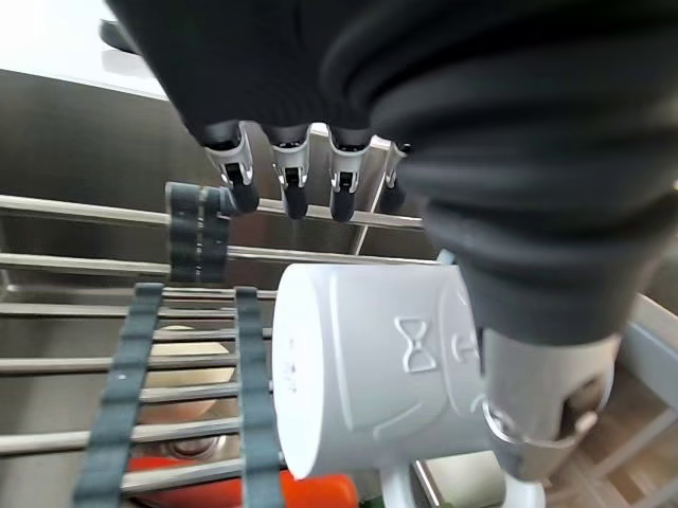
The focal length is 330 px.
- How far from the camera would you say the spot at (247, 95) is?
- ~8.0 centimeters
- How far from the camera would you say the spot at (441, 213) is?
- ~6.0 centimeters
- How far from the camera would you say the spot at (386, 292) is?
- ~11.1 centimeters
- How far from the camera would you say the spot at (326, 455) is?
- ~9.7 centimeters
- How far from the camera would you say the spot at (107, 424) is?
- ~13.1 centimeters
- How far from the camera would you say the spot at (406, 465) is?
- ~10.3 centimeters
